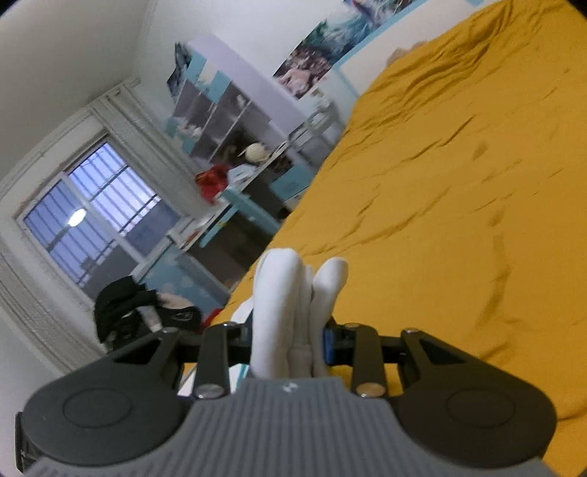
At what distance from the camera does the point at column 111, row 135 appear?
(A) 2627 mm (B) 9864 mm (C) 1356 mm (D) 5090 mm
A
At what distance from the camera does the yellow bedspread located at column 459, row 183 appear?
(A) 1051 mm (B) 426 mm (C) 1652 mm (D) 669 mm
B
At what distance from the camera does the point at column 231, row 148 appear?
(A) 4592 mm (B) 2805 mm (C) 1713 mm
B
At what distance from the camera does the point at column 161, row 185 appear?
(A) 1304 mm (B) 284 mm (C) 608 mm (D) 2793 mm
D
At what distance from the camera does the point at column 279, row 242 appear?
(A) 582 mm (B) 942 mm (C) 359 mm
B
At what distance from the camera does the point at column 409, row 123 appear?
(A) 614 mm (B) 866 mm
B
